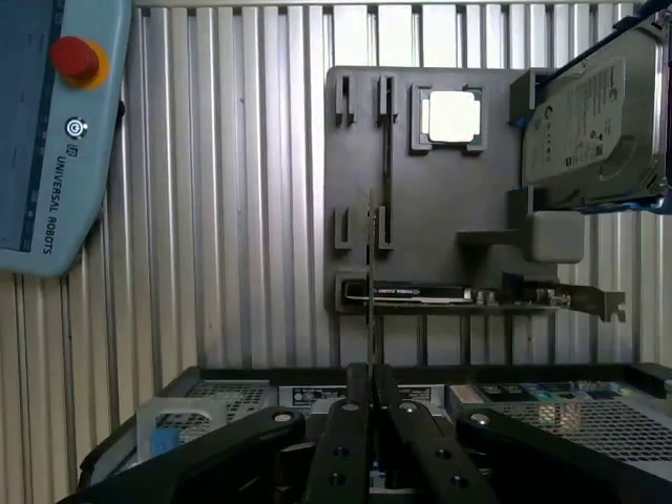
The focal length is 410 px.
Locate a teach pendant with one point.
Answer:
[53,126]

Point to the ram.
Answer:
(371, 282)

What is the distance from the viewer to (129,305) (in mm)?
364

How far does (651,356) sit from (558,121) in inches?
9.61

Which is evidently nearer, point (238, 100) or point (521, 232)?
point (521, 232)

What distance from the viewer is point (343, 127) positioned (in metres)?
0.359

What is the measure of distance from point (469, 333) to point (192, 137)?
30.5cm

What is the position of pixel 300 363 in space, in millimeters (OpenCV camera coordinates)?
(-31, 96, 370)

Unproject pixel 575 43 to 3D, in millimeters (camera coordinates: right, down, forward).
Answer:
(218, -193, 369)

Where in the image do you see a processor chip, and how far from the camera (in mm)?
[454, 114], 346 mm

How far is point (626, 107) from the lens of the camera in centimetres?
23.7

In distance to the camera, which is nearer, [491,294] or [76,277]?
[491,294]

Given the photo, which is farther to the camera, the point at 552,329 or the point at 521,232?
the point at 552,329

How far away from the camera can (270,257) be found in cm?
36.6

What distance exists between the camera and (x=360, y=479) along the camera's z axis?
76mm

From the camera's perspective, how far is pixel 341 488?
72 mm

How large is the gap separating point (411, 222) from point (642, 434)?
0.220 meters

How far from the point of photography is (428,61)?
36.5 cm

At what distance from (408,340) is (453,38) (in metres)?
0.273

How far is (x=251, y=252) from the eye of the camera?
14.40 inches
